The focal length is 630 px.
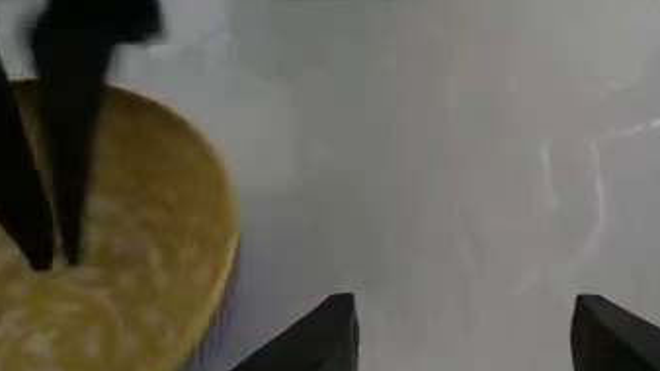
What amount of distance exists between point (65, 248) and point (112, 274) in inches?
0.62

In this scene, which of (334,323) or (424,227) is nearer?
(334,323)

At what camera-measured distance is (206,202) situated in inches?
7.24

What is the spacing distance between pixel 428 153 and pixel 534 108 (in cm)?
4.9

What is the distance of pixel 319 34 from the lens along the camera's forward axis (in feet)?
0.924

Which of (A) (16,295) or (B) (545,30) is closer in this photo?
(A) (16,295)

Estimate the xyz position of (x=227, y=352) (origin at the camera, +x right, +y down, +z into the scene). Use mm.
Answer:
(-32, 54, 206)

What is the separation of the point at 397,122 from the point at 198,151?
9.3cm

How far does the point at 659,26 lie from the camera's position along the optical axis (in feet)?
0.893

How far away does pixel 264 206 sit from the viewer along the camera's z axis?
236 millimetres

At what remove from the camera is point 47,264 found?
0.193 m

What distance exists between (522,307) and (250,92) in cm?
13.8

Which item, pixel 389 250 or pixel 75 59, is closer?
pixel 75 59

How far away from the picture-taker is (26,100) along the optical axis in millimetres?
182

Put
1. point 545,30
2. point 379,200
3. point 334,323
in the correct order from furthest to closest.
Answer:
1. point 545,30
2. point 379,200
3. point 334,323

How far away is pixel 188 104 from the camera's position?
26.4 centimetres

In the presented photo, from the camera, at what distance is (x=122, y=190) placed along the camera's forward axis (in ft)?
0.663

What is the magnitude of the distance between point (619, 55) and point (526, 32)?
42 millimetres

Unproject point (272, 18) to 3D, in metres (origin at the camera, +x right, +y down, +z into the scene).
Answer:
(-0.025, -0.074, 0.288)

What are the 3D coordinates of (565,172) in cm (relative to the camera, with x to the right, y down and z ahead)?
(9.0, -0.5, 23.4)

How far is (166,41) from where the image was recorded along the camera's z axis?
0.285 meters

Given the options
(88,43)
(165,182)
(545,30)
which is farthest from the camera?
(545,30)

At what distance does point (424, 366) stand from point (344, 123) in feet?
0.334
